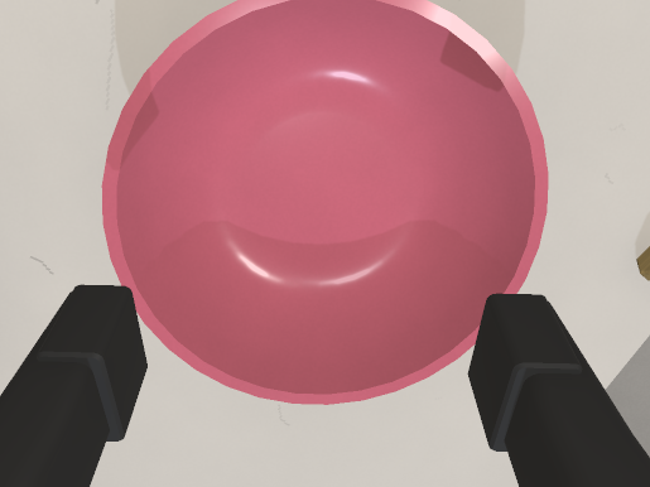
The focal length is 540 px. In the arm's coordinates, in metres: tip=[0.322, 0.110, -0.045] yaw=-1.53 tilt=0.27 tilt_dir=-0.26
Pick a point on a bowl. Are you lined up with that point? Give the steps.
Bowl: pixel (323, 191)
Where the gripper would land: (294, 232)
Offset right in the image: about 0.007 m
Offset up in the image: about 0.011 m
Image right, in the arm's axes = (cos(yaw), sin(yaw)) = (cos(-1.53), sin(-1.53)) = (0.041, -0.999)
Image up, in the arm's axes = (-sin(yaw), cos(yaw)) = (0.999, 0.041)
Move = offset right * image right + offset up * image up = 0.007 * (0.041, -0.999) + 0.011 * (0.999, 0.041) = (0.011, -0.007) m
New position = tip + move = (0.322, 0.110) + (0.011, -0.007) = (0.333, 0.103) m
Length of the move = sqrt(0.011^2 + (-0.007)^2) = 0.013 m
Lined up (within 0.02 m)? 0.013 < 0.02, so yes
